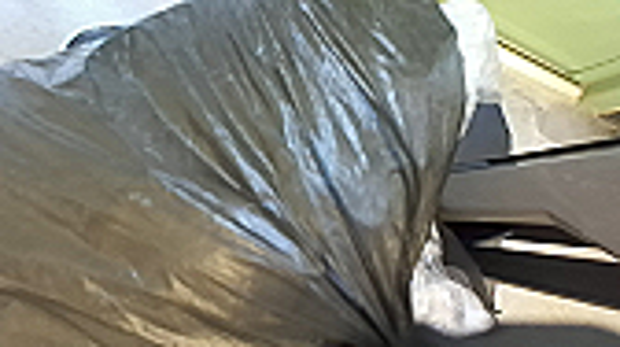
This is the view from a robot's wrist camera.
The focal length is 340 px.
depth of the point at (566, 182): 17.8 centimetres
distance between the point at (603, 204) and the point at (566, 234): 3.6 centimetres
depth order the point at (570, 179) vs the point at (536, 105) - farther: the point at (536, 105)
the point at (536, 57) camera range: 107.7 centimetres
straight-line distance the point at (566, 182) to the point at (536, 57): 114.3 centimetres
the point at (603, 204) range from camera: 16.5 centimetres
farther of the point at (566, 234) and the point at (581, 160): the point at (566, 234)
